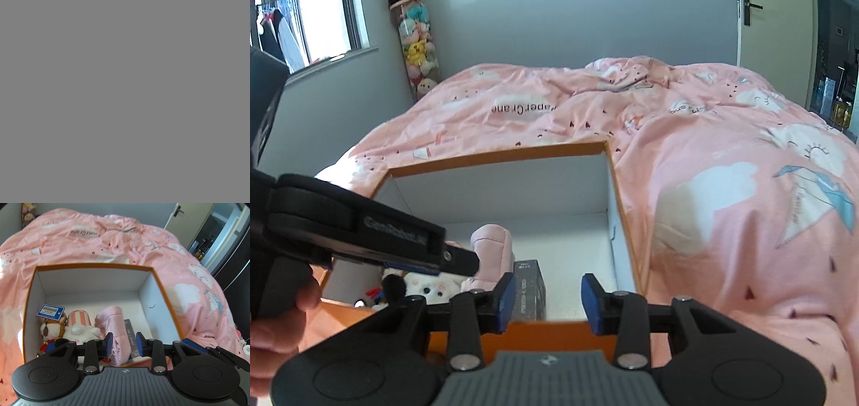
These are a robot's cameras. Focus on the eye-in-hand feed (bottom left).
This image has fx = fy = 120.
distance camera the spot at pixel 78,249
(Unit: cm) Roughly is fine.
37
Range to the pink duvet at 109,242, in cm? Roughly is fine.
52
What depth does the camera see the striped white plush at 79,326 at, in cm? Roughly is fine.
21
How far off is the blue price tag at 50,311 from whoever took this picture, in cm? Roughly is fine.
21
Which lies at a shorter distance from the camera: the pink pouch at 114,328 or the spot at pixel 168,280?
pink pouch at 114,328
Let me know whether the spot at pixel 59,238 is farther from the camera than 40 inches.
nope
